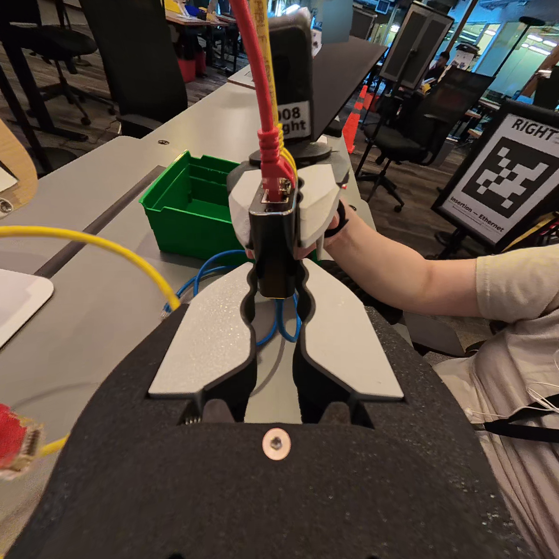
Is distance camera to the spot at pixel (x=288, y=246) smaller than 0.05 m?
No.

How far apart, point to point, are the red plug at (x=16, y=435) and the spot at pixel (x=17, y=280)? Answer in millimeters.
Around 347 mm, point to point.

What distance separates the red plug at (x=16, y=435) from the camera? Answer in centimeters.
It's 9.2 cm away.

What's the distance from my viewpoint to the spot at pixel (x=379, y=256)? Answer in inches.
Somewhere near 14.8 in.

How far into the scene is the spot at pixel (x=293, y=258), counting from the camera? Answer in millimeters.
About 123 mm from the camera.

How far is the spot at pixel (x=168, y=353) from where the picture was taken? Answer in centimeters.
About 7.3 cm.

